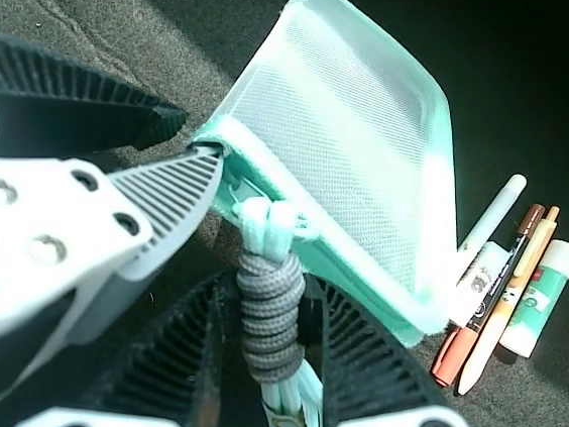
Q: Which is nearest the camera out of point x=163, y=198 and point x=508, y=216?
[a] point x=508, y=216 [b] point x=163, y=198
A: b
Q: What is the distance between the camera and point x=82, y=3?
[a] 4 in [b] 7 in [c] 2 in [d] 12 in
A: d
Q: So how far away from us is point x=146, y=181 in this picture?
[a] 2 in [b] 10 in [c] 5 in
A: c
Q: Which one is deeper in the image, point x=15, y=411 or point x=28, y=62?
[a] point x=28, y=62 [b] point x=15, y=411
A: b
